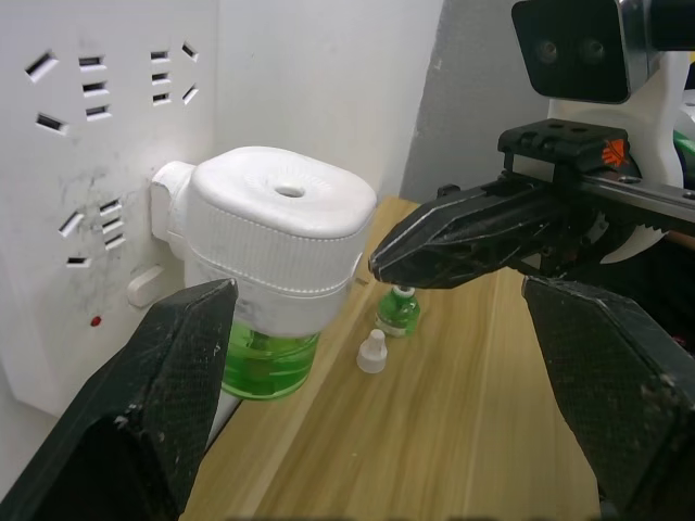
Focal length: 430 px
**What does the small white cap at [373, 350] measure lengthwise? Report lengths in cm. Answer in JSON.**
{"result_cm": 3.9}

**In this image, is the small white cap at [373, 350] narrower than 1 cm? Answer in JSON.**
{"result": false}

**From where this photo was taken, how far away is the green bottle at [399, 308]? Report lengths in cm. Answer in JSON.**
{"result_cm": 42.2}

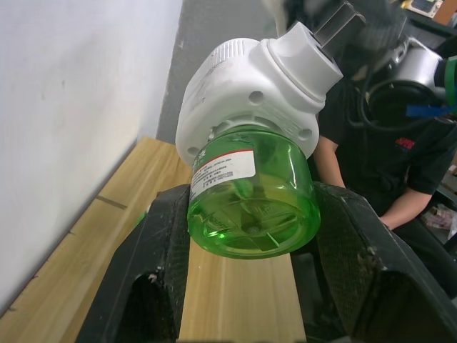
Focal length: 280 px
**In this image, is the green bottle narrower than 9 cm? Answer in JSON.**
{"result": true}

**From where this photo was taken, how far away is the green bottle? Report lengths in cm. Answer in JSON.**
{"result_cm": 8.0}

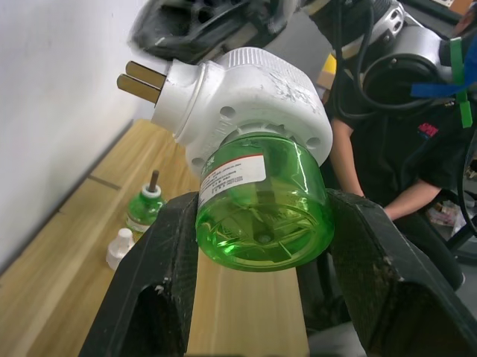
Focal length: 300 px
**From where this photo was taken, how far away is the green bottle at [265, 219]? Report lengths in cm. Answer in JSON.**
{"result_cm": 8.2}

